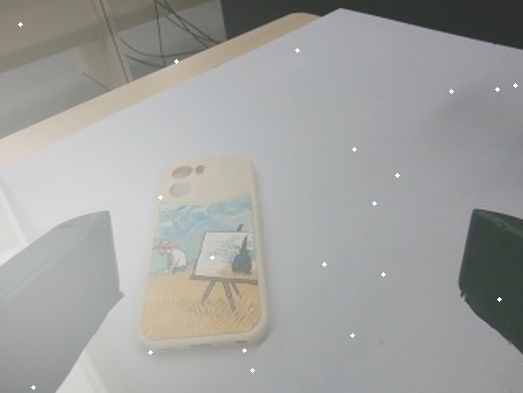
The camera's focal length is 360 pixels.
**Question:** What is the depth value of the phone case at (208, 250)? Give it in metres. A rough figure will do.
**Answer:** 0.25 meters

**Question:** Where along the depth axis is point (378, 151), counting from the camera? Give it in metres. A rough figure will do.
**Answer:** 0.34 meters

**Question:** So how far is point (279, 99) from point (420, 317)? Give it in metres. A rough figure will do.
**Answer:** 0.28 meters

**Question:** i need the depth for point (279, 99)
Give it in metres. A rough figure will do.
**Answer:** 0.41 meters

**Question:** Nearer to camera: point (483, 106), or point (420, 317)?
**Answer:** point (420, 317)

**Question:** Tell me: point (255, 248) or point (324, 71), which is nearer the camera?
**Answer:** point (255, 248)

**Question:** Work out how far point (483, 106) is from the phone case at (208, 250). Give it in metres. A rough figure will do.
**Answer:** 0.33 meters

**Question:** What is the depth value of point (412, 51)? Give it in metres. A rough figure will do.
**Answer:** 0.48 meters

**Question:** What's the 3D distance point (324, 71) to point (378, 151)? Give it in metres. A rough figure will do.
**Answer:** 0.17 meters

